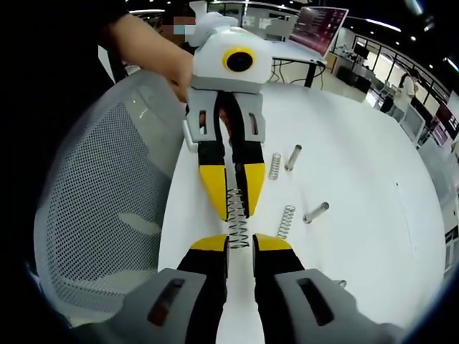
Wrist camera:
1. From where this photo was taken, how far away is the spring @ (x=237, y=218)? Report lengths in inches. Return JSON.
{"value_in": 5.0}
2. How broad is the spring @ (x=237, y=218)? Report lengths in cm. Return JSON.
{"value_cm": 1.5}
